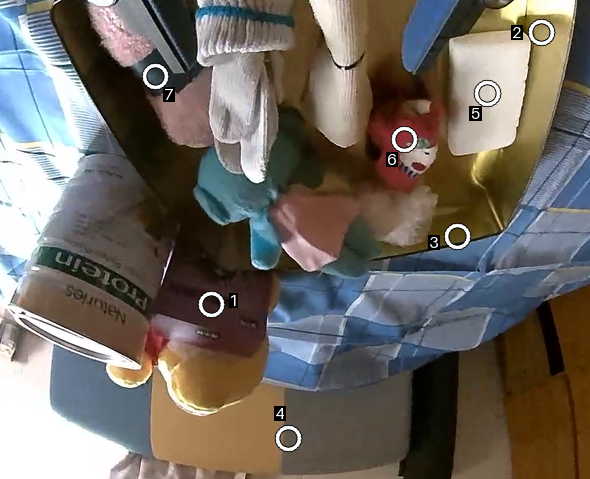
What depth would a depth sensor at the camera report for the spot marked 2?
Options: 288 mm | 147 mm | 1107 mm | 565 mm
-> 147 mm
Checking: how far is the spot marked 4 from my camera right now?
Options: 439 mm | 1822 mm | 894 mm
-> 894 mm
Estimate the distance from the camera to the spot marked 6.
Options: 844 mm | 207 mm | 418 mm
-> 207 mm
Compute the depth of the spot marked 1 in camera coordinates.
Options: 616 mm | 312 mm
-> 312 mm
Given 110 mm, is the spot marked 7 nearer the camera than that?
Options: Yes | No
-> No
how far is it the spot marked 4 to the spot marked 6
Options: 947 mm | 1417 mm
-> 947 mm
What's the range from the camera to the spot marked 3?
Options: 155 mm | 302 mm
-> 302 mm
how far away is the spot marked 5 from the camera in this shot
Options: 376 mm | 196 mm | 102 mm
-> 196 mm
